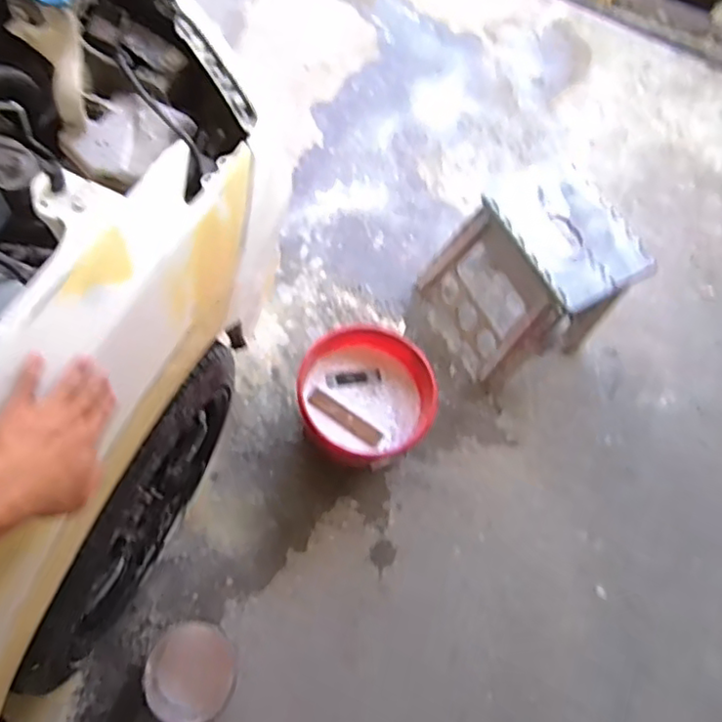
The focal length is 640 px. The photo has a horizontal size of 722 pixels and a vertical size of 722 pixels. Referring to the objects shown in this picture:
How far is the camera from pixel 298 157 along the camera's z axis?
1.711m

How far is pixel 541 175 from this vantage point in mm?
1329

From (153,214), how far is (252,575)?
0.922 meters

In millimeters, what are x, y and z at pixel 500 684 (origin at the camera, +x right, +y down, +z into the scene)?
(263, 632, 1361)

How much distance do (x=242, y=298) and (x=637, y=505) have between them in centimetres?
104.6

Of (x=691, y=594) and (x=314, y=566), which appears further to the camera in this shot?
(x=691, y=594)

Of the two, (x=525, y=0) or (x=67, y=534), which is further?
(x=525, y=0)

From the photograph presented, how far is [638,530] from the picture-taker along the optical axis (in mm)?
1571

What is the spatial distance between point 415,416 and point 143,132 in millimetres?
751

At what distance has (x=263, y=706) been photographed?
130.3 centimetres

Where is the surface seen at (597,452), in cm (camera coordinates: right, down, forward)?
(52.2, 20.1, 155.1)

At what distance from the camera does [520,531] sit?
1.470 m

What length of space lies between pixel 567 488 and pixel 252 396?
733 millimetres

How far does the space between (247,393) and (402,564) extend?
0.501 meters

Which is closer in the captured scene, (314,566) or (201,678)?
(201,678)

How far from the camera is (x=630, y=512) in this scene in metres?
1.564

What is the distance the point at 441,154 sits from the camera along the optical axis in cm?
181.4

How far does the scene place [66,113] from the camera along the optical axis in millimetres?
920

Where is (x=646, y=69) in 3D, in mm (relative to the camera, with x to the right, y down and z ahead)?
(870, -910, 2054)

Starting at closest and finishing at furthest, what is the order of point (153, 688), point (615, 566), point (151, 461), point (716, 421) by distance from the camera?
point (151, 461)
point (153, 688)
point (615, 566)
point (716, 421)

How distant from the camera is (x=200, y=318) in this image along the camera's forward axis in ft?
2.617

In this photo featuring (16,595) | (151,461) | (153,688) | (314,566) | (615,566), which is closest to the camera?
(16,595)

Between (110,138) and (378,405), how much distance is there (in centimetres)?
72.2
